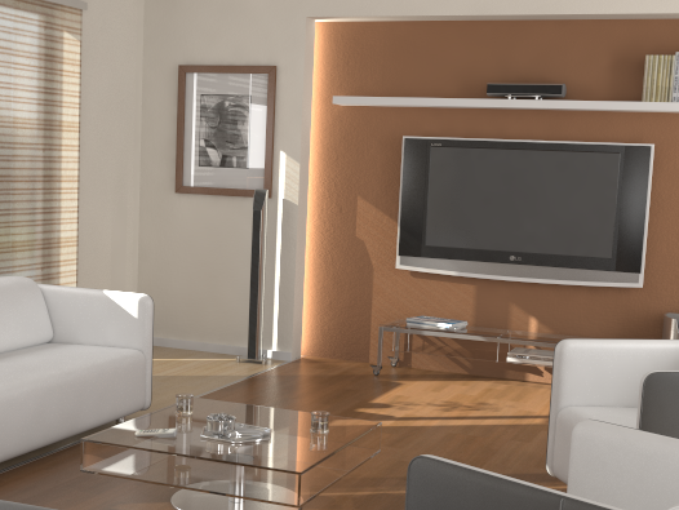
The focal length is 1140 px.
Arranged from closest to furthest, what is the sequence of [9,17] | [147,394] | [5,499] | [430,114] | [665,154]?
1. [5,499]
2. [147,394]
3. [9,17]
4. [665,154]
5. [430,114]

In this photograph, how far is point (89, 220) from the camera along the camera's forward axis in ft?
24.9

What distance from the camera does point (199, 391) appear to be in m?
6.66

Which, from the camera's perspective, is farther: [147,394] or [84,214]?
[84,214]

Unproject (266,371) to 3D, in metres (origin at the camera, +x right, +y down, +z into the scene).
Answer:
(-0.48, 0.76, 7.41)

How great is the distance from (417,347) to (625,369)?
2638mm

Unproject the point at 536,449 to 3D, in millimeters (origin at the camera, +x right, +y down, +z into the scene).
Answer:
(974, 967, 5681)

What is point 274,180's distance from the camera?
7.80 meters

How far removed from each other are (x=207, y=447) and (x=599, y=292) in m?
3.82

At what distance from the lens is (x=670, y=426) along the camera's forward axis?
14.0 feet

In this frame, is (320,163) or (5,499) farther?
(320,163)

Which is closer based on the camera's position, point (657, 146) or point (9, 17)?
point (9, 17)

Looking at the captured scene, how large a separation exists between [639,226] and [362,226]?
1837 mm

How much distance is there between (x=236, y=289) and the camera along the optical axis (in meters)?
7.95

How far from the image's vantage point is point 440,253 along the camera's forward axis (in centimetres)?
759

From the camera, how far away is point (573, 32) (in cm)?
731

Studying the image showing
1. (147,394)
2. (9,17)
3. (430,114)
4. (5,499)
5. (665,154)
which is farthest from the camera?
(430,114)

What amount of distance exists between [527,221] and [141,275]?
278 cm

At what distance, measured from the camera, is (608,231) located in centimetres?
721

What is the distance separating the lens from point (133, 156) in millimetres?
8060

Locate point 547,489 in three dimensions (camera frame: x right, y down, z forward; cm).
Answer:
(47, 53, 260)

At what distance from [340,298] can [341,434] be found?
3449 millimetres

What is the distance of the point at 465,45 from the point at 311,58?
103 centimetres
